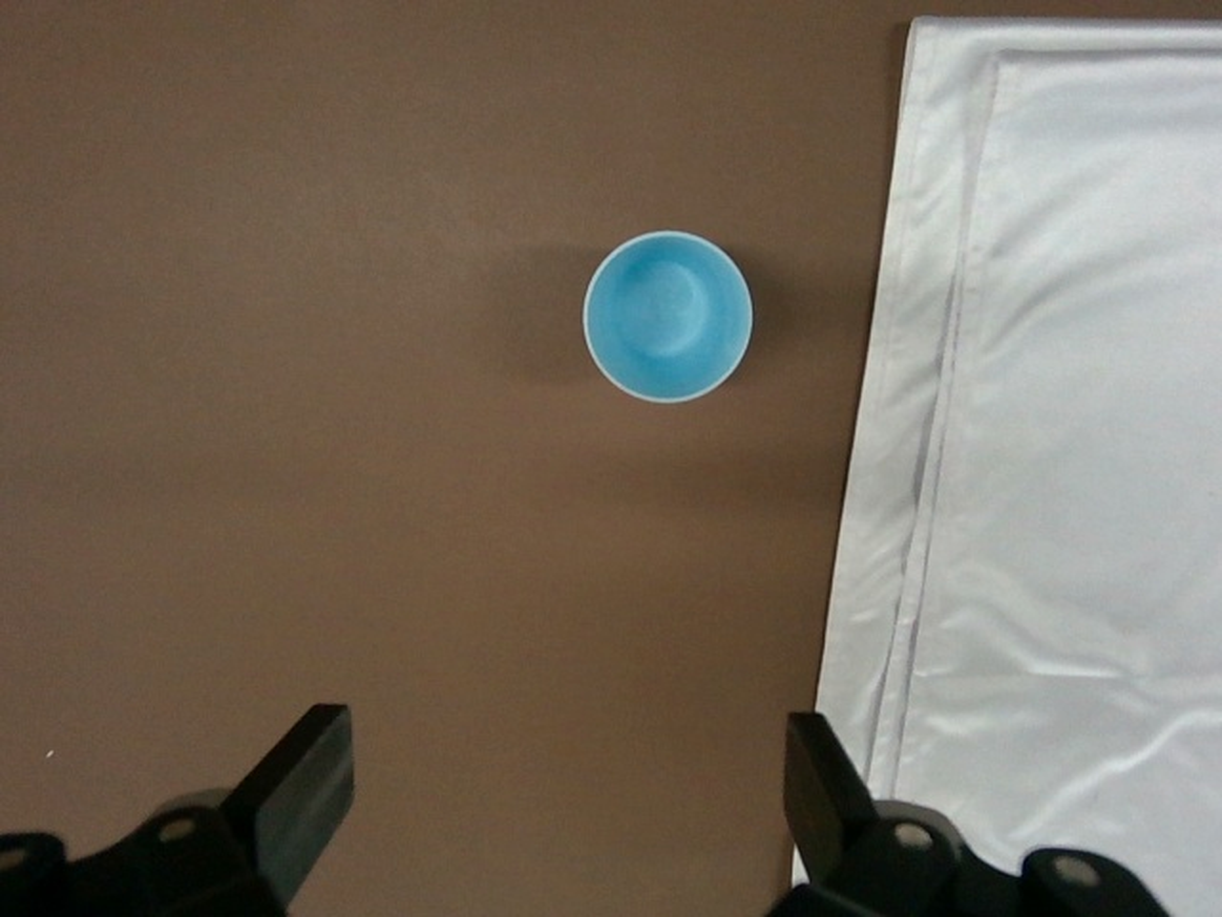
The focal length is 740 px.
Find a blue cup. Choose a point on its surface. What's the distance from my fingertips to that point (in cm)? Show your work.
Where the fingertips would meet: pixel (570, 746), depth ≈ 16.4 cm
Blue cup: pixel (667, 318), depth ≈ 41.2 cm
Forward = object depth - fingertip depth = 41.2 - 16.4 = 24.8 cm
Right of the fingertips ≈ 3.8 cm
Down from the fingertips ≈ -14.5 cm
Straight-line distance = sqrt(forward^2 + right^2 + down^2) = sqrt(24.8^2 + 3.8^2 + (-14.5)^2) = 29.0 cm
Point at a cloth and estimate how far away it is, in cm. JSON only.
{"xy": [1070, 383], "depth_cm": 41.7}
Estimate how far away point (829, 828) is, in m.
0.118
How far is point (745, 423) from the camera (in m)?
0.430
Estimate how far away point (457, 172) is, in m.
0.398
